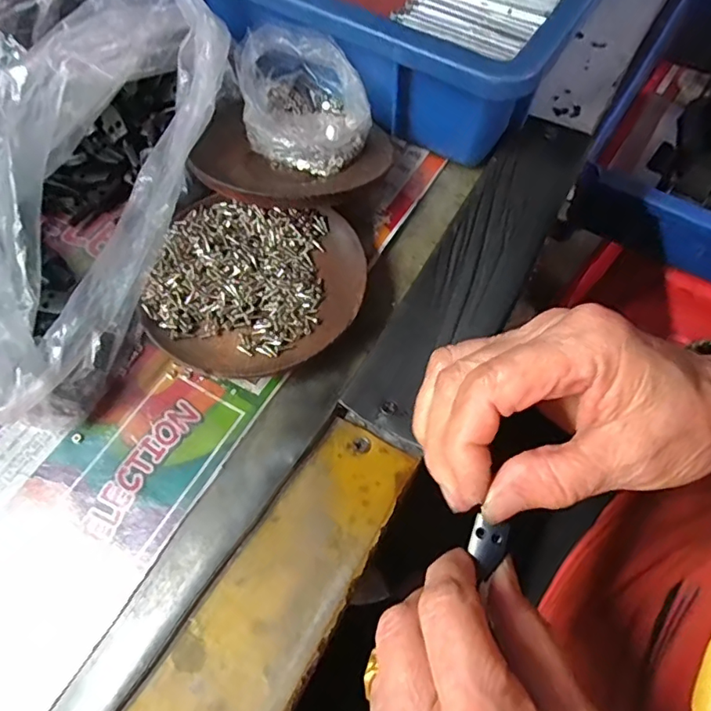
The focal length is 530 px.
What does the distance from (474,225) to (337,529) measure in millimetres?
178

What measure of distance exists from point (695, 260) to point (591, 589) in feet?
0.95

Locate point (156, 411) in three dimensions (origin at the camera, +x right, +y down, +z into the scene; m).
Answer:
(-0.097, 0.027, 0.260)

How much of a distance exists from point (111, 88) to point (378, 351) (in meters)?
0.21

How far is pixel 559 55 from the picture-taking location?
374 mm

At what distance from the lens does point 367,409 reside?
0.817 feet

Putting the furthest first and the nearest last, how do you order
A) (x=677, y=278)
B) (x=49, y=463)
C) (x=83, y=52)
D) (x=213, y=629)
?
(x=677, y=278)
(x=83, y=52)
(x=49, y=463)
(x=213, y=629)

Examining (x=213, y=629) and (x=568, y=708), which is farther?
(x=213, y=629)

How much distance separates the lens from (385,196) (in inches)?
12.51

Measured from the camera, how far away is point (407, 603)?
184 millimetres

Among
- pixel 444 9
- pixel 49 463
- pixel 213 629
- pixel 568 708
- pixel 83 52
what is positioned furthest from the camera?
pixel 444 9

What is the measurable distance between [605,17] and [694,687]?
42.4 cm

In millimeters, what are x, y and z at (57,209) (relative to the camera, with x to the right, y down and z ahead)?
(-176, -86, 314)

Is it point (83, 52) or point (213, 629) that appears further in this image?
point (83, 52)

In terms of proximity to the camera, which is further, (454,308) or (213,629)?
(454,308)

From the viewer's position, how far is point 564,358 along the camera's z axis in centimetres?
17.5

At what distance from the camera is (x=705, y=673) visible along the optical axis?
0.682ft

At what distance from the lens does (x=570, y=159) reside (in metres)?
0.32

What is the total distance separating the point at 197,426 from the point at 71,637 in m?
0.10

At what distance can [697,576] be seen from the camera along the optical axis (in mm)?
239

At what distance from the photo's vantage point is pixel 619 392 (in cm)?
17.8

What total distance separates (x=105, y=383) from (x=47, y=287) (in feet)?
0.20

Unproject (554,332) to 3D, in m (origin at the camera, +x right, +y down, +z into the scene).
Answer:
(0.068, -0.008, 0.182)
